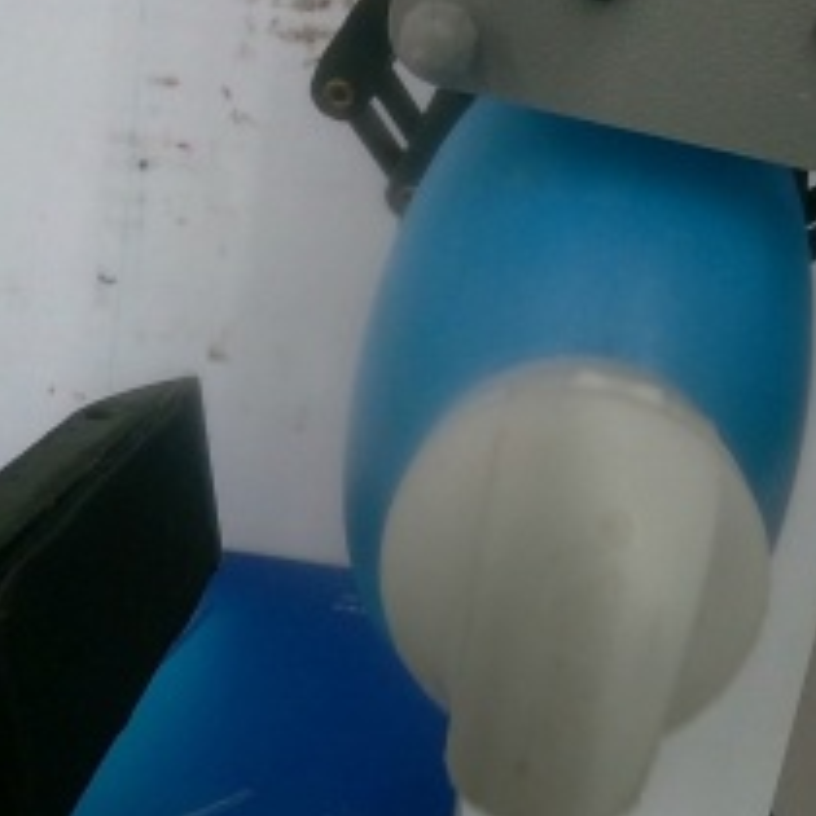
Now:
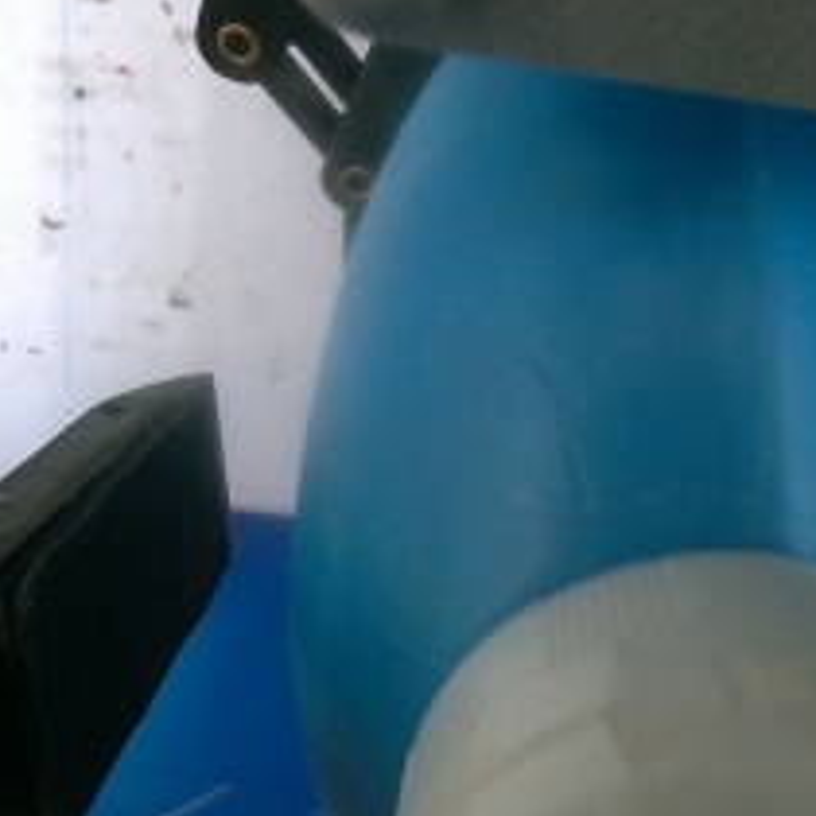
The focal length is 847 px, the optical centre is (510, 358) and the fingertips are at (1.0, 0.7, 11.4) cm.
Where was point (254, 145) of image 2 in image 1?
[296, 216]
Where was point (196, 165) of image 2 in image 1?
[242, 230]
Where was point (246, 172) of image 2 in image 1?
[287, 239]
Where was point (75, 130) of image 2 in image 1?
[136, 196]
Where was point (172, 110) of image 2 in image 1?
[225, 182]
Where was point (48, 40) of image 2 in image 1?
[119, 117]
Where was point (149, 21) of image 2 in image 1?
[210, 104]
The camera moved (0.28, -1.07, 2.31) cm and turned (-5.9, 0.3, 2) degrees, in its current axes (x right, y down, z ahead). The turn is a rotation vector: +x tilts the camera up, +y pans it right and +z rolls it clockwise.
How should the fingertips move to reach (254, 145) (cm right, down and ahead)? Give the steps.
Match in image 1: (296, 216)
Lens distortion: small
With the camera's turn undone = (296, 216) rotated by (5.9, -0.3, -2) degrees = (280, 132)
Disparity in x = 280 - 254 = 26 px
Pixels from centre = 280 - 510 = -230 px
Depth = (focal length * move right - pixels from centre * move ahead) / disparity = (847 * 0.28 - (-230) * 2.31) / 26 = (237.16 - (-531.3)) / 26 = 768.46 / 26 = 29.6 cm
Right of the camera = (x - centre x) * depth / focal length = (254 - 510) * 29.6 / 847 = -8.9 cm
Down from the camera = (y - centre y) * depth / focal length = (145 - 358) * 29.6 / 847 = -7.4 cm
Offset = (right, down, depth) - fingertips = (-8.9, -7.4, 29.6) - (1.0, 0.7, 11.4) = (-9.9, -8.1, 18.2) cm
Would the fingertips close on that exact spot? no
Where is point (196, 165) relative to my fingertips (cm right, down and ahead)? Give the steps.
Match in image 1: (242, 230)
Lens distortion: small
With the camera's turn undone = (242, 230) rotated by (5.9, -0.3, -2) degrees = (226, 149)
Disparity in x = 226 - 196 = 30 px
Pixels from centre = 226 - 510 = -284 px
Depth = (focal length * move right - pixels from centre * move ahead) / disparity = (847 * 0.28 - (-284) * 2.31) / 30 = (237.16 - (-656.04)) / 30 = 893.2 / 30 = 29.8 cm
Right of the camera = (x - centre x) * depth / focal length = (196 - 510) * 29.8 / 847 = -11.0 cm
Down from the camera = (y - centre y) * depth / focal length = (165 - 358) * 29.8 / 847 = -6.8 cm
Offset = (right, down, depth) - fingertips = (-11.0, -6.8, 29.8) - (1.0, 0.7, 11.4) = (-12.0, -7.5, 18.4) cm
Would the fingertips close on that exact spot? no
